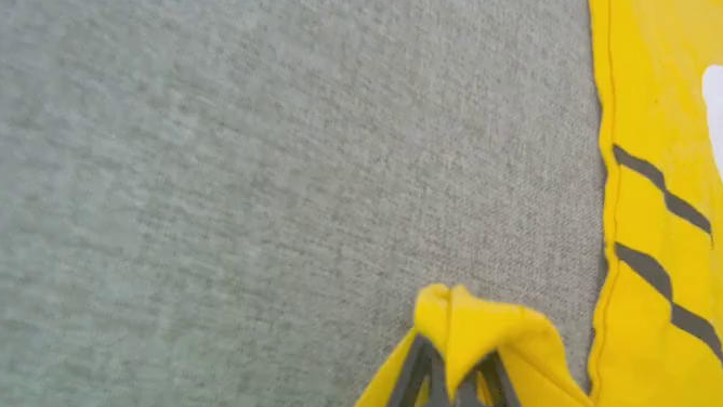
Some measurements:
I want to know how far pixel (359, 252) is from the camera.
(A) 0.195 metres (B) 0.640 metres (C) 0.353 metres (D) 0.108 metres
D
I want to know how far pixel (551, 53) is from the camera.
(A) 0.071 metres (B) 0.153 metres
B
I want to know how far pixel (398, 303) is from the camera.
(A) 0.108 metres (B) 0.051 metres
A
